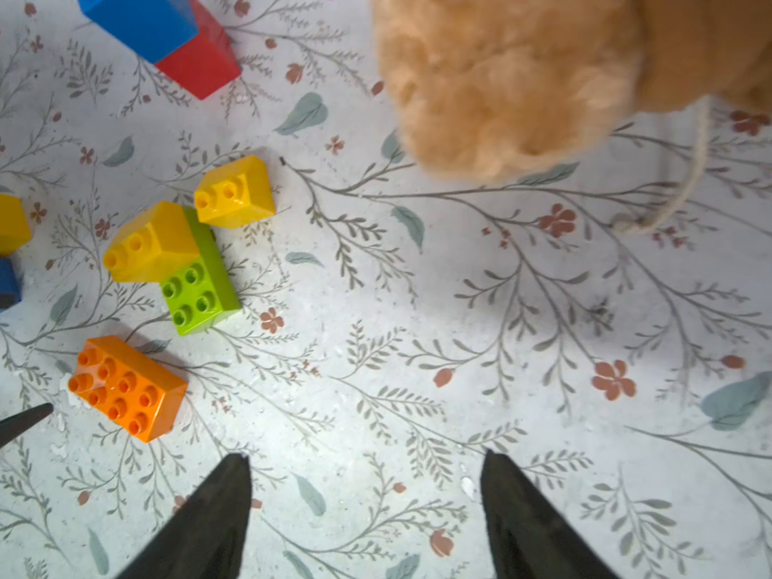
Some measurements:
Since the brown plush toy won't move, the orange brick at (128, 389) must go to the right in the image to meet it.
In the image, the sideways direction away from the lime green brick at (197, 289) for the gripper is right.
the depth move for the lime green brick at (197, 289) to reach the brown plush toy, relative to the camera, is closer
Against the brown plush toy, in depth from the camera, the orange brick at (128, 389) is farther.
